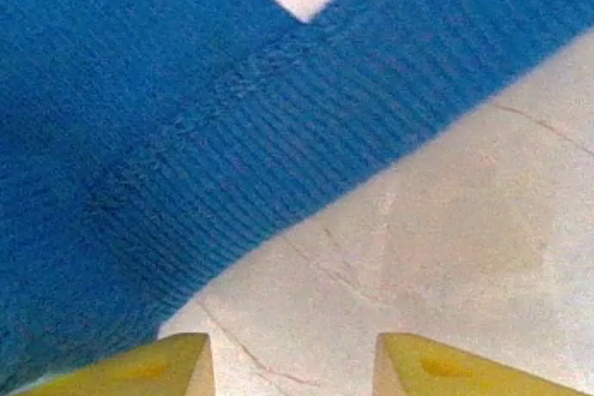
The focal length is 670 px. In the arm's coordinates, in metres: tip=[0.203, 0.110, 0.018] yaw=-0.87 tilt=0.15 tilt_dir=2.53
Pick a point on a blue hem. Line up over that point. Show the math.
Blue hem: at (255, 139)
Going straight down, the gripper lands at: (302, 310)
Offset right in the picture ≈ -0.005 m
Offset up in the picture ≈ 0.032 m
Picture right, in the arm's axes = (cos(yaw), sin(yaw)) = (cos(-0.87), sin(-0.87)) = (0.645, -0.764)
Picture up, in the arm's axes = (-sin(yaw), cos(yaw)) = (0.764, 0.645)
Move = offset right · picture right + offset up · picture up = -0.005 · (0.645, -0.764) + 0.032 · (0.764, 0.645) = (0.021, 0.024) m
New position = tip + move = (0.203, 0.110) + (0.021, 0.024) = (0.224, 0.134) m
Length of the move = √(0.021² + 0.024²) = 0.032 m
Lined up to begin with (within 0.02 m)? 0.032 ≥ 0.02, so no
